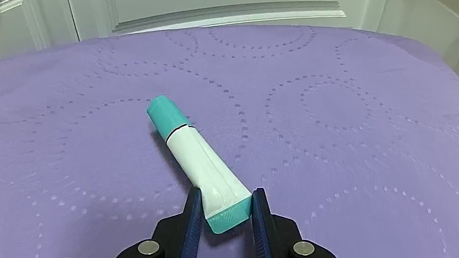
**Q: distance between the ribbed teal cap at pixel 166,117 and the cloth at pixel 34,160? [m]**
That's roughly 0.109 m.

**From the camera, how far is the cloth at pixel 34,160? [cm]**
15.9 cm from the camera.

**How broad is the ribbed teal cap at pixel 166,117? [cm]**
It's about 1.7 cm across.

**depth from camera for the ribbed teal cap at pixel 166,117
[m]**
I'd estimate 0.154 m.

